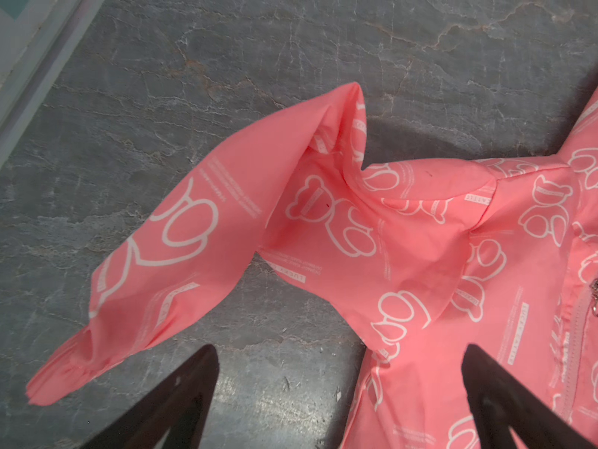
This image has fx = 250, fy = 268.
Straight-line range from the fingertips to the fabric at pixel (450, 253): one hundred thirty-five millimetres.
